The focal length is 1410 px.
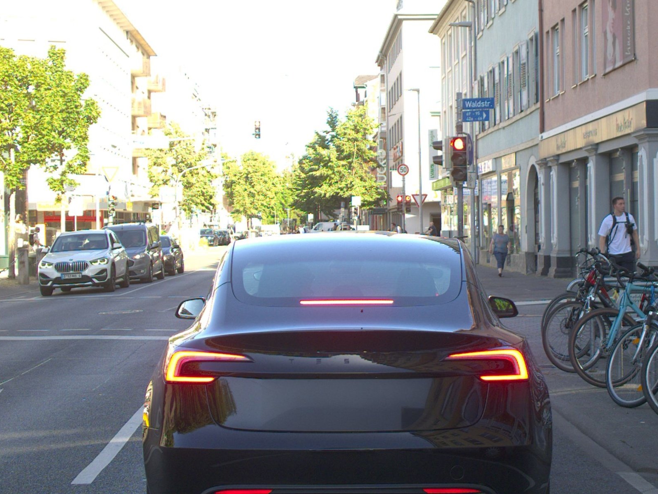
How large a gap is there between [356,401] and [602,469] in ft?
11.1

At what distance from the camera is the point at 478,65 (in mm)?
58735

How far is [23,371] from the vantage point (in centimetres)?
1488

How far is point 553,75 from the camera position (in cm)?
3961

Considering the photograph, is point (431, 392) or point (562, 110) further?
point (562, 110)

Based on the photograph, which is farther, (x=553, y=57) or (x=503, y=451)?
(x=553, y=57)

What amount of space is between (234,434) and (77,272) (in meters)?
29.4

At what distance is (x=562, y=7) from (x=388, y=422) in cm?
3392

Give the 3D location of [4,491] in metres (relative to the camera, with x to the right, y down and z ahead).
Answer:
(-1.86, 1.39, 8.08)

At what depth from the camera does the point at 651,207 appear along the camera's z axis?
27.6 meters

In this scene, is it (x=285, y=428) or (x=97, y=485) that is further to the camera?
(x=97, y=485)

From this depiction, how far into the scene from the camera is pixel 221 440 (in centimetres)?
569

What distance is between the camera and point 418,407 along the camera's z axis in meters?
5.76

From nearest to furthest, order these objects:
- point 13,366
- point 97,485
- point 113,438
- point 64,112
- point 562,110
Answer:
point 97,485
point 113,438
point 13,366
point 562,110
point 64,112

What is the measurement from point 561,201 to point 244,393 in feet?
111

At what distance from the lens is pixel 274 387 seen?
5.69 meters

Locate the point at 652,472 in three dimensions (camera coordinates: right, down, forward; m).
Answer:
(1.97, 1.36, 8.54)

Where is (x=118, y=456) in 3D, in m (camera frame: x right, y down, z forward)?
(-1.40, 1.38, 9.38)

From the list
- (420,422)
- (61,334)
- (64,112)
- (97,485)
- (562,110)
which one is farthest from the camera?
(64,112)

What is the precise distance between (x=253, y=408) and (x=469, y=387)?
2.93 feet

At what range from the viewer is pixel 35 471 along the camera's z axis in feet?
28.7

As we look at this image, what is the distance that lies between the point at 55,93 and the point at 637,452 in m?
37.3

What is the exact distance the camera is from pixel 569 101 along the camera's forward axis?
122 feet
